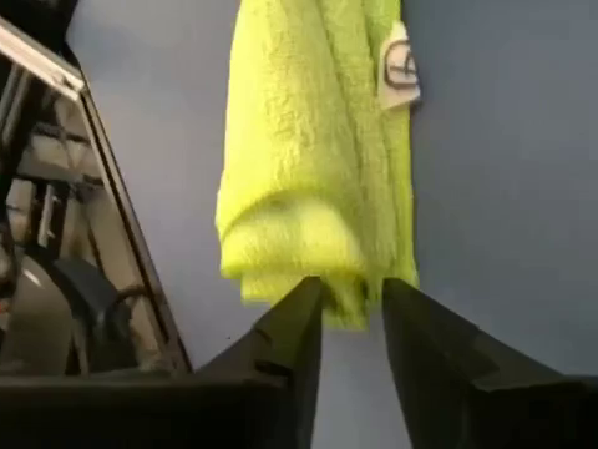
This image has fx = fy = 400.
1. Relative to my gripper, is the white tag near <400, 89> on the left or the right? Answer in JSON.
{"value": "right"}
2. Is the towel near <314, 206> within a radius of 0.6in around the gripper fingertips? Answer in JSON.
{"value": false}
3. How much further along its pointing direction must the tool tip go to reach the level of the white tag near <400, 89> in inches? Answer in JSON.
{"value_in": 2.5}
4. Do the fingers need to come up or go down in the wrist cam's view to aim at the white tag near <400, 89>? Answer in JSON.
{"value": "up"}
